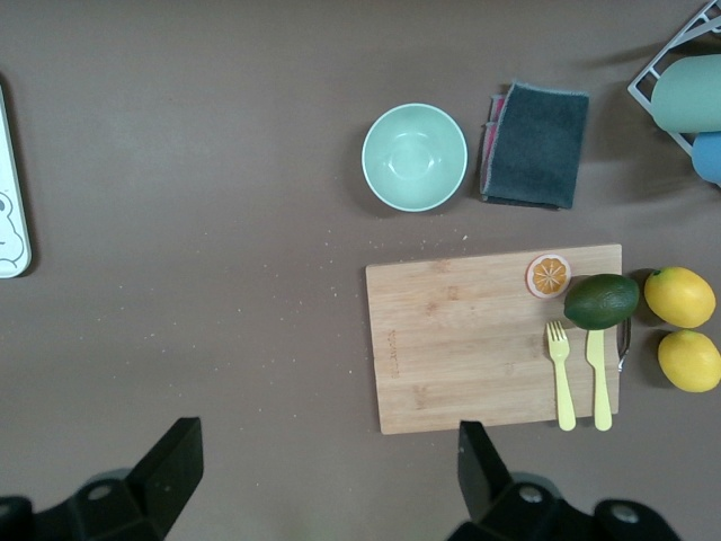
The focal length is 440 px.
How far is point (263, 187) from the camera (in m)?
0.557
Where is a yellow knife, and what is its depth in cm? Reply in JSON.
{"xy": [594, 344], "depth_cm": 57.1}
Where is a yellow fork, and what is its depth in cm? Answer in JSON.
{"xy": [559, 348], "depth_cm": 56.6}
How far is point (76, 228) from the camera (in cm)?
56.9
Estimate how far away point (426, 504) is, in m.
0.635
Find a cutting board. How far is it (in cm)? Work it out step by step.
Pixel: (459, 324)
Opposite edges: (492, 255), (508, 423)
Apparent size = √((508 - 492)² + (423 - 255)²) = 169 px
True size ≈ 23.6 cm
Distance from the camera = focal length · true size / apparent size = 440 · 23.6 / 169 = 61.4 cm
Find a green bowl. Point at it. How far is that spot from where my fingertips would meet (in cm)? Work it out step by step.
Where the fingertips would meet: pixel (334, 431), depth ≈ 16.4 cm
Green bowl: pixel (414, 158), depth ≈ 53.6 cm
Forward = object depth - fingertip depth = 53.6 - 16.4 = 37.2 cm
Right of the fingertips ≈ 7.3 cm
Down from the fingertips ≈ -20.0 cm
Distance = √(forward² + right² + down²) = √(37.2² + 7.3² + (-20.0)²) = 42.9 cm
